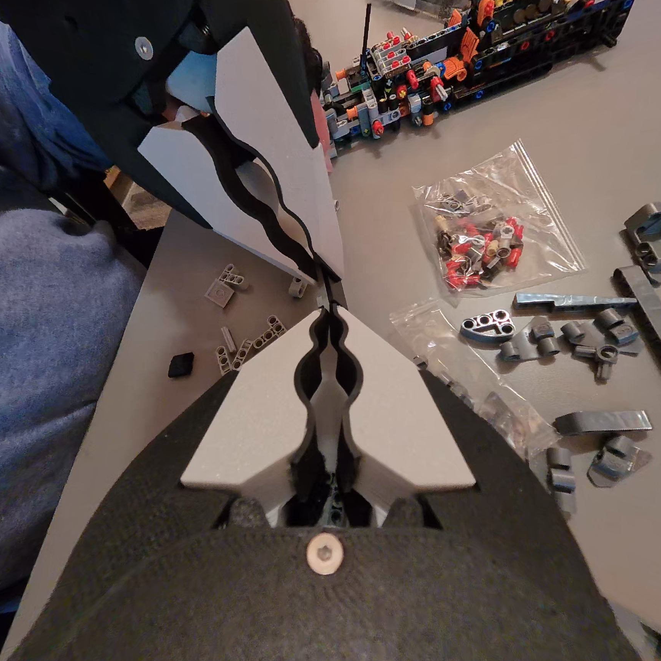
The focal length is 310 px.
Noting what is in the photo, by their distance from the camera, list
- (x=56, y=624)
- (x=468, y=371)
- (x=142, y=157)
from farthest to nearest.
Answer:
(x=468, y=371) > (x=142, y=157) > (x=56, y=624)

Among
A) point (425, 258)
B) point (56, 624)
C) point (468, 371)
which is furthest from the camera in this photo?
point (425, 258)

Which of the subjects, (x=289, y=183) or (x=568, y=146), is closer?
(x=289, y=183)

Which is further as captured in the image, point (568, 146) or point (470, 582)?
point (568, 146)

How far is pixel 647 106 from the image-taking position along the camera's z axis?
0.20 metres

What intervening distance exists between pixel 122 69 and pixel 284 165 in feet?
0.20

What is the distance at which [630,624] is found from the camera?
9.9 cm

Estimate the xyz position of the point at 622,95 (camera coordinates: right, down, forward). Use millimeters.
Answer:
(193, -154, 211)

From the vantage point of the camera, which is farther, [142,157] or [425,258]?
[425,258]

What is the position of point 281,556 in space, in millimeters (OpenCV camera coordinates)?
(-8, 36, 48)

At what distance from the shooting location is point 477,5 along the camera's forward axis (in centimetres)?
23.0

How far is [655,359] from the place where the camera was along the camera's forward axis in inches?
5.45

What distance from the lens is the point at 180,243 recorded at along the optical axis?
289 mm

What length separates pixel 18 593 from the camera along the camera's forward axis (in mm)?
204

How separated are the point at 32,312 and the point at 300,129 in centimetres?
20.7

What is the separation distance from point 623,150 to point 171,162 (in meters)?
0.26

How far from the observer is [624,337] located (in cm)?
14.0

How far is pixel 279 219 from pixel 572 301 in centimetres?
20.8

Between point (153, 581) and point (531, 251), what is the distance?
8.27 inches

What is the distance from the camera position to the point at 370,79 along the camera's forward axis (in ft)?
0.84

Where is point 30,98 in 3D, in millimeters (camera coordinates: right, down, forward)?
(-237, -183, 250)

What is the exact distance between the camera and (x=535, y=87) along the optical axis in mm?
239

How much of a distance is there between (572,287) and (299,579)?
188mm
